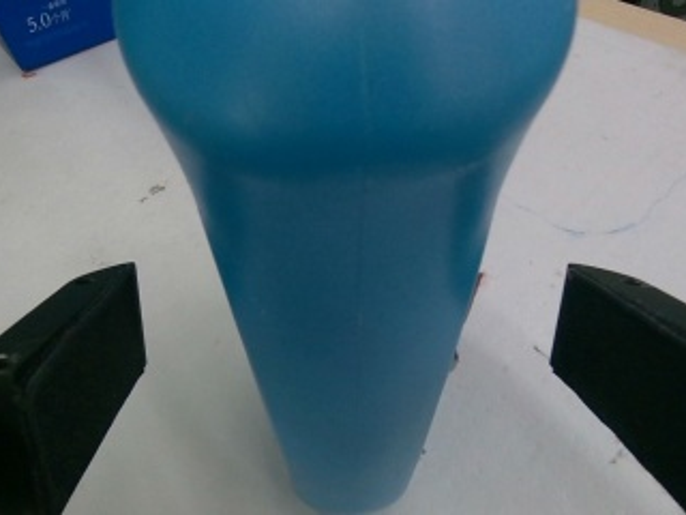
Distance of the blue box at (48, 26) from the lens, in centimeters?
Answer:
about 33 centimeters
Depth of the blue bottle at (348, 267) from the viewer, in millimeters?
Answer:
about 56 millimeters
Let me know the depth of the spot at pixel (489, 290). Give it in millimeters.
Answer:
about 217 millimeters
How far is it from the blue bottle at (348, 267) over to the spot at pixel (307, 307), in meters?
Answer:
about 0.01 meters
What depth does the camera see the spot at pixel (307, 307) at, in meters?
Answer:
about 0.06 meters
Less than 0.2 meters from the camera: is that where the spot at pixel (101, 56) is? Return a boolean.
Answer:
false
